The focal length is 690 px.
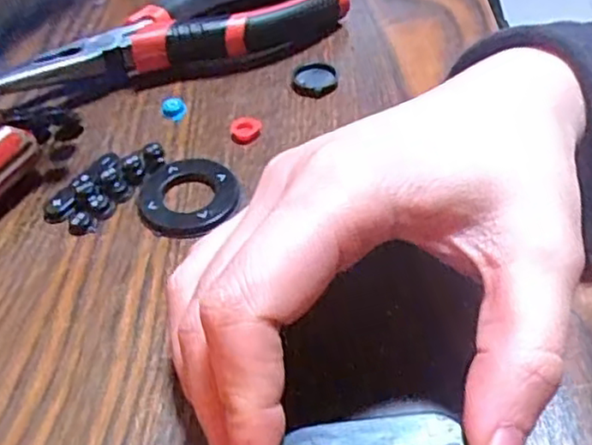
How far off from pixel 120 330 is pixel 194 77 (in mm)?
121

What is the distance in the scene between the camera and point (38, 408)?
0.18 metres

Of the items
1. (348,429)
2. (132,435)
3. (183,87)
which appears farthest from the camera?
(183,87)

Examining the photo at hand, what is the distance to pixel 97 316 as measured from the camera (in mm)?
202

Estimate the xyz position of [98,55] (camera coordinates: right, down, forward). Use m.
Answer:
(-0.076, -0.064, 0.265)

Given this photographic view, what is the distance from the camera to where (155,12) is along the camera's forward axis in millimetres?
279

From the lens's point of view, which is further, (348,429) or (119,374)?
(119,374)

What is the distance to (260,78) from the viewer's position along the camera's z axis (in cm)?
27.8

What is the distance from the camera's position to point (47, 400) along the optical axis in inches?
7.23

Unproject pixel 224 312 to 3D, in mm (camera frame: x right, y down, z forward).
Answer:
(-14, 18, 137)

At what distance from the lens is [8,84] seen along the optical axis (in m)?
0.26

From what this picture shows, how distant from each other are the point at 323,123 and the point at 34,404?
13.9cm

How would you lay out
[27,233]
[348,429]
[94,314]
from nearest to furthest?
[348,429] < [94,314] < [27,233]

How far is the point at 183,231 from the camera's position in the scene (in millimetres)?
222

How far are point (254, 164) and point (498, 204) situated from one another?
0.11 meters

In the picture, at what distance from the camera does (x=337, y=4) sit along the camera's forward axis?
0.29 meters

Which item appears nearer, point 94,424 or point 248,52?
point 94,424

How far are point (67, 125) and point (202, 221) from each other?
7.8cm

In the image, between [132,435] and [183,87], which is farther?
[183,87]

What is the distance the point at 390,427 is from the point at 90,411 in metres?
0.08

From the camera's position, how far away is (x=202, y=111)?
265 millimetres

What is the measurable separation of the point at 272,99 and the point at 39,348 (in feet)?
0.42

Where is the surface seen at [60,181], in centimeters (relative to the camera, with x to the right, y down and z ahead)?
(-8.3, -1.5, 24.3)
